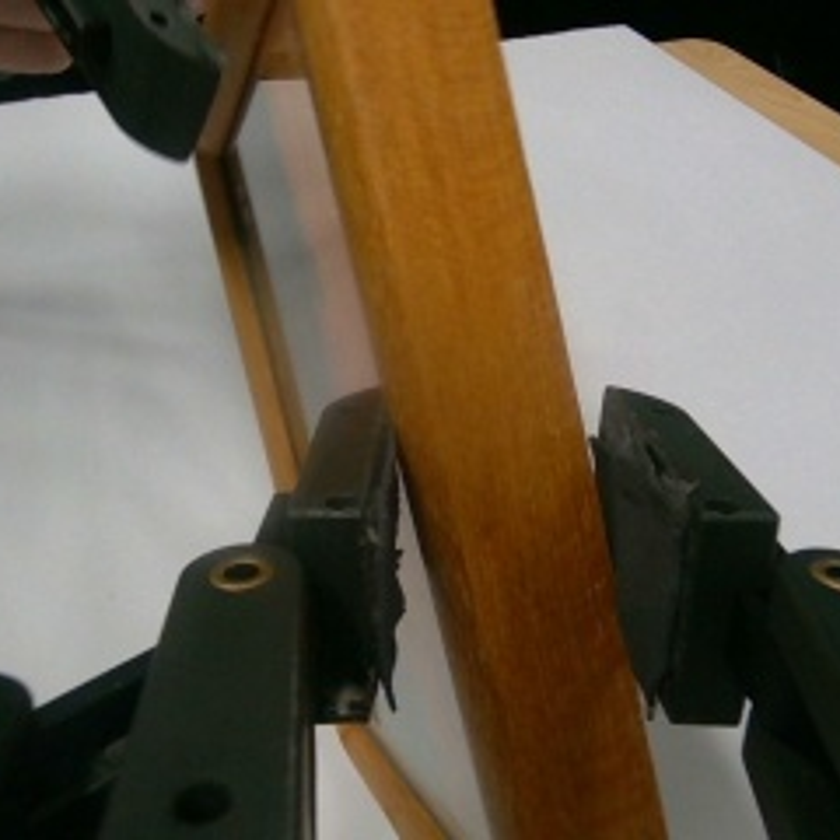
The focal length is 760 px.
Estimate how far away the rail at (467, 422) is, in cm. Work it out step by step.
Actual span ≈ 2.1 cm
Opposite edges: (400, 437), (574, 399)
Span in pixels = √((574 − 400)² + (437 − 399)²) = 178 px
Distance from the camera = focal length × actual span ÷ span in pixels = 760 × 2.1 ÷ 178 = 9.0 cm
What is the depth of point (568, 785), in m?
0.089
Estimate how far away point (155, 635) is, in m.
0.224
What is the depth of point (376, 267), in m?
0.084
